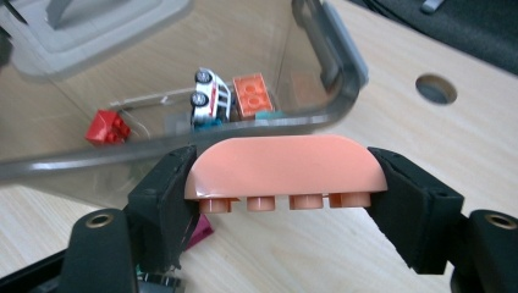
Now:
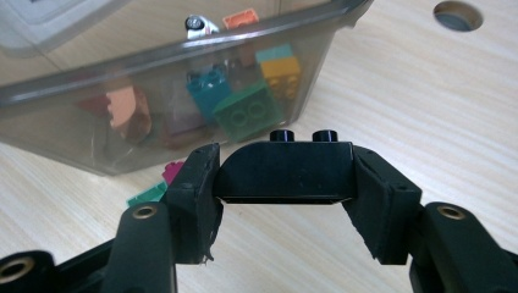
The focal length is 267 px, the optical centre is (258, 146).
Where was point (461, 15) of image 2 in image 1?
[439, 86]
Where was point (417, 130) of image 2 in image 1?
hidden
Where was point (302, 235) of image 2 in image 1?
[279, 283]
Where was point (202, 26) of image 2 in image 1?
[210, 80]
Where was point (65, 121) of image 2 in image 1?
[83, 176]
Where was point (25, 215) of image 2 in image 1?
[23, 239]
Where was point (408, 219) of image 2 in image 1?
on the gripper
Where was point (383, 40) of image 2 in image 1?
[369, 104]
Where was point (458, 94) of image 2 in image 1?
[430, 163]
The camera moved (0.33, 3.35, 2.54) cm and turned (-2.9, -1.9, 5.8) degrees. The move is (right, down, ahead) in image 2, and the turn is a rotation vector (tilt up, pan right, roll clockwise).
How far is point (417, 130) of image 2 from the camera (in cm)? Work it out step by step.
Same point in image 1: hidden, so can't triangulate
Depth ≈ 23.2 cm
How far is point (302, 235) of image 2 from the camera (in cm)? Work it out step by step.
Same point in image 1: (279, 283)
Lens distortion: small
Corrected for the turn = (279, 283) rotated by (2.9, 1.9, -5.8) degrees = (300, 264)
Shift in y = 264 - 235 = 29 px
Pixels from centre = 264 - 146 = 118 px
Depth = (focal length × move down - pixels from centre × move ahead) / shift = (267 × 3.35 - 118 × 2.54) / 29 = (894.45 - 299.72) / 29 = 594.73 / 29 = 20.5 cm
